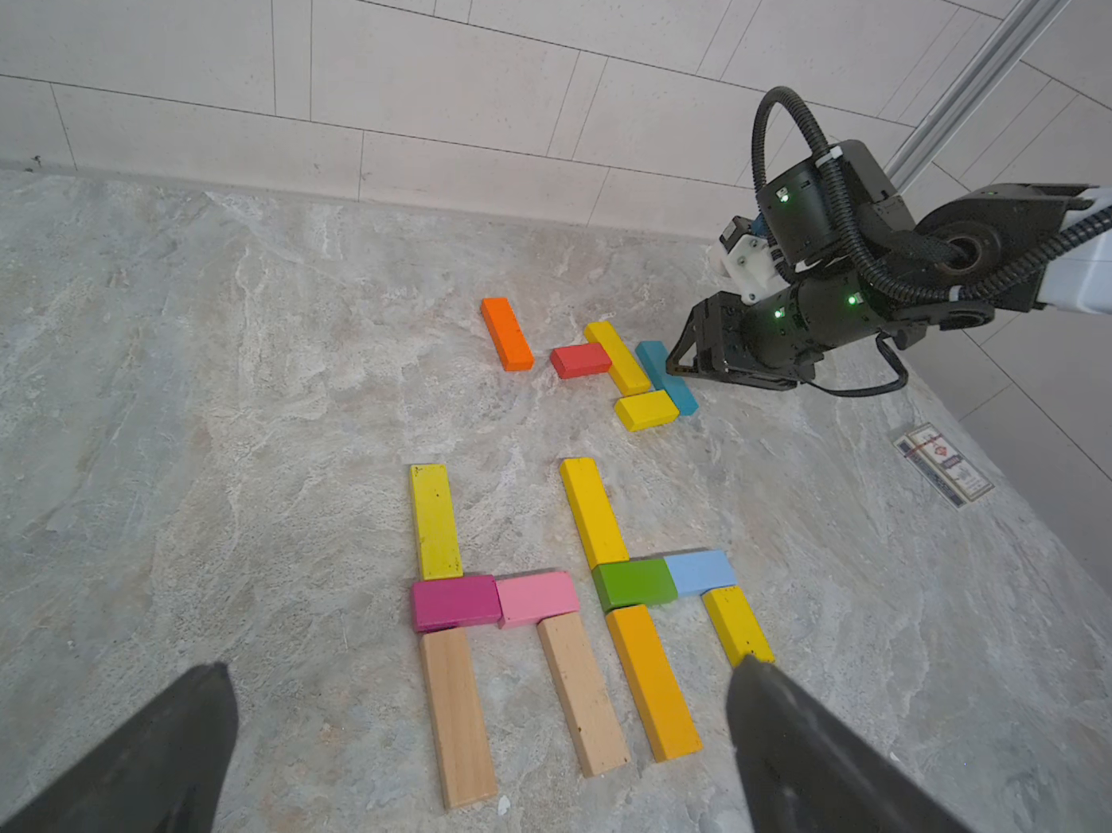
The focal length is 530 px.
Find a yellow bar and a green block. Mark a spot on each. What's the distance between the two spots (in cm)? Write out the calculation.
Yellow bar: at (429, 476), depth ≈ 41.9 cm
Green block: at (630, 582), depth ≈ 40.5 cm
Difference across the image ≈ 17.1 cm
Depth difference = 41.9 − 40.5 = 1.4 cm
Straight-line distance = √(difference across the image² + depth difference²) = √(17.1² + 1.4²) = 17.2 cm
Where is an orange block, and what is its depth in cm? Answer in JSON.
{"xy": [498, 313], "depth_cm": 55.5}
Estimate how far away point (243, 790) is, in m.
0.28
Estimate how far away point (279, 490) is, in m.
0.39
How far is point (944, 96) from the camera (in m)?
0.72
